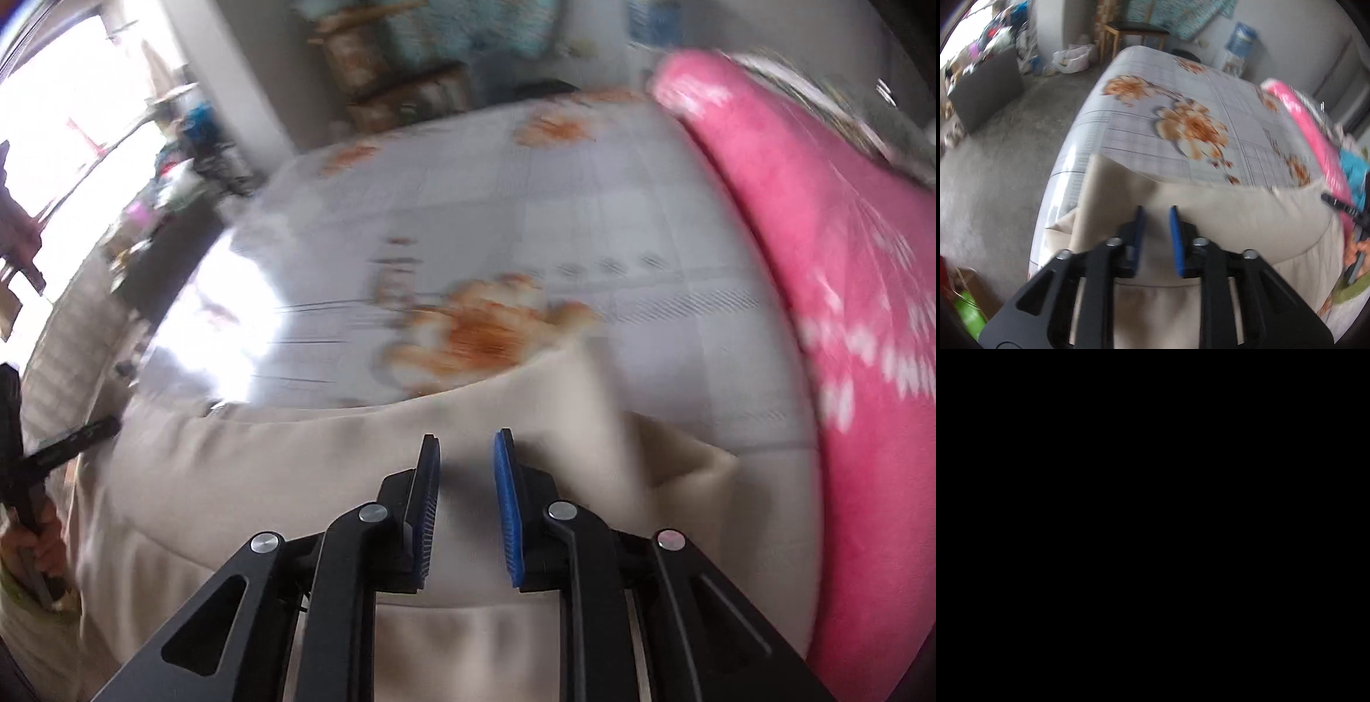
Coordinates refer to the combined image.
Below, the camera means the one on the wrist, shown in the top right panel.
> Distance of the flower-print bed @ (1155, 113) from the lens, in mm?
226 mm
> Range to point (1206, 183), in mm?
185 mm
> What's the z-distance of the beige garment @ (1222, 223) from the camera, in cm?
14 cm
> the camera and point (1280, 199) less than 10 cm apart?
no
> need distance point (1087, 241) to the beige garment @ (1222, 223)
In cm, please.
12 cm
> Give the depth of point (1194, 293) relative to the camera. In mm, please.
112 mm
